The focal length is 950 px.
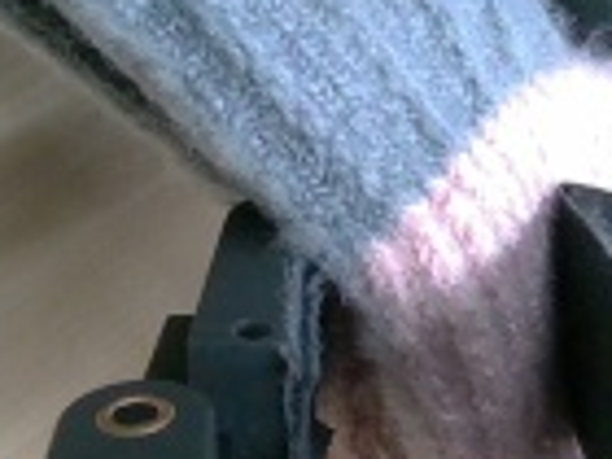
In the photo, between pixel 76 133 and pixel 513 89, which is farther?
pixel 76 133

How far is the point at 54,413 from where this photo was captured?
16.2 centimetres

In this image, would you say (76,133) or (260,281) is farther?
(76,133)

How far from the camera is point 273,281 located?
0.08m

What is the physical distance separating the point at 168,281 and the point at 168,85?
0.10 m

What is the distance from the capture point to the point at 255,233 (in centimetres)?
9.2

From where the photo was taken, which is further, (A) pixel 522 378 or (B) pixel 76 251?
(B) pixel 76 251

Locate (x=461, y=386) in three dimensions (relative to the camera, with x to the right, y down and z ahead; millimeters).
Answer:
(15, 15, 91)

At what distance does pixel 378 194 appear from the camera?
0.294 feet

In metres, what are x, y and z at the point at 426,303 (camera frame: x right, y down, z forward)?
(0.011, 0.007, 0.090)

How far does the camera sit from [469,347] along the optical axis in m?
0.09

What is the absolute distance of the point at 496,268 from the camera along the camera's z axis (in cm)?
9.3

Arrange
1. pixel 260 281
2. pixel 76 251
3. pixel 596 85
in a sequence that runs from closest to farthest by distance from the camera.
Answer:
pixel 260 281
pixel 596 85
pixel 76 251

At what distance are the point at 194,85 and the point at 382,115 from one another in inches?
0.72

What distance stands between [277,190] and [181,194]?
0.11 meters

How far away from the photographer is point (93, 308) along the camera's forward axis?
0.567 ft

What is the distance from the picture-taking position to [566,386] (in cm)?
9.6

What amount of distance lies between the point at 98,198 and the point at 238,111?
0.326ft

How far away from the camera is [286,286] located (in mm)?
83

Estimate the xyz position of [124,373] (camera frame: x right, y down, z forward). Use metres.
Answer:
(-0.032, 0.026, 0.172)

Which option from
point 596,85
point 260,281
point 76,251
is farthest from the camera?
point 76,251

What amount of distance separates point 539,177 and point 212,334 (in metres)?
0.04

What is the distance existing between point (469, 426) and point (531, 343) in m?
0.01
